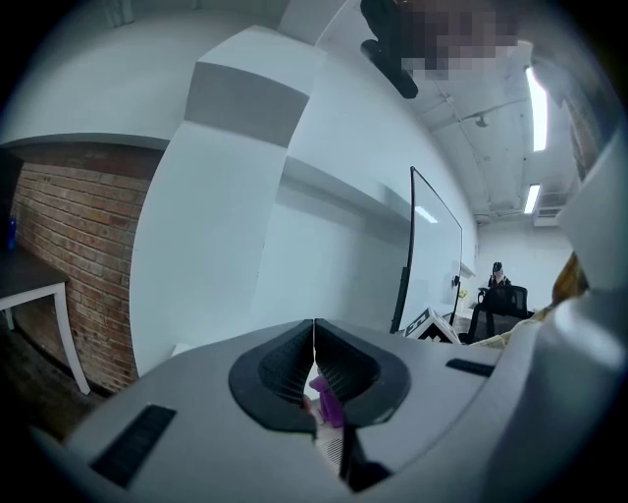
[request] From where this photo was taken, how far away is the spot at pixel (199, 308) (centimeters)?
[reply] 36.5 centimeters.
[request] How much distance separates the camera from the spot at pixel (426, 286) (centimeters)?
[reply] 75.9 centimeters.
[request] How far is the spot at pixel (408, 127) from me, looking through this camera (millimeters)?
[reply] 1078 millimeters.
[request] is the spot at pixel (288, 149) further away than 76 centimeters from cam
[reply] No.
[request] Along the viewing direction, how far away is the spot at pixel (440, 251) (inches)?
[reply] 34.2 inches.
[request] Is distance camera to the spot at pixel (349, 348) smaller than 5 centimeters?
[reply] No.
